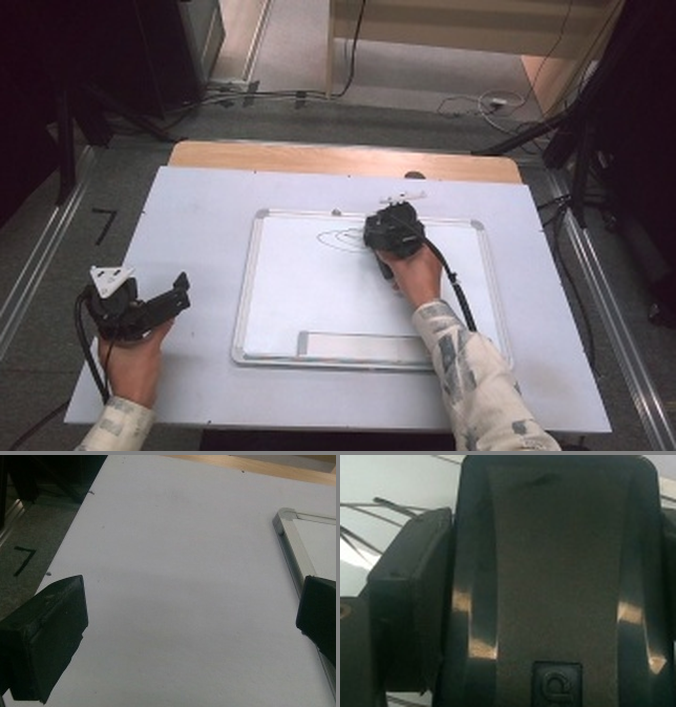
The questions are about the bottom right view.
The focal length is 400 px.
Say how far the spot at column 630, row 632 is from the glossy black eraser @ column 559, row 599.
0.6 in

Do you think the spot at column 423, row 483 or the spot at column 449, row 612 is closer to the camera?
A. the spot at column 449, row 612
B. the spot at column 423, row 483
A

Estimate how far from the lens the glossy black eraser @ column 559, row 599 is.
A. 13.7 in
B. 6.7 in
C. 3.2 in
C

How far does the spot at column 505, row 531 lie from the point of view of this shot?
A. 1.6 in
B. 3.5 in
B

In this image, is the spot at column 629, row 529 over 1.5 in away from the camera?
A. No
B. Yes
B

